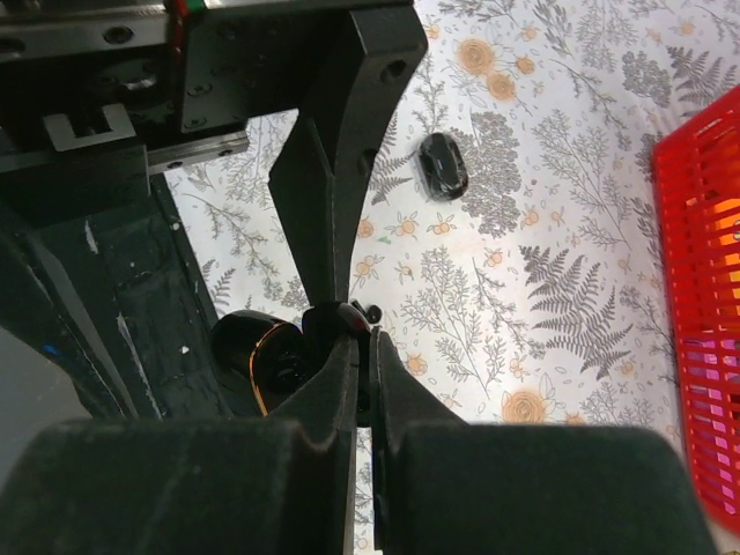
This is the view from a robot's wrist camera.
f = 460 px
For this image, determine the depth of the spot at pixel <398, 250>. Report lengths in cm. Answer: 44 centimeters.
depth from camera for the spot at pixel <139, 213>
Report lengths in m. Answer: 0.41 meters.
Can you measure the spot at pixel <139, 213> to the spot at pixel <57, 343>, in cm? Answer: 33 centimeters.
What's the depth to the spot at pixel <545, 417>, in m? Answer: 0.45 meters.
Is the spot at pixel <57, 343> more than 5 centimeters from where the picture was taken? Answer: Yes.
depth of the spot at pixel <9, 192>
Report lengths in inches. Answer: 5 inches.
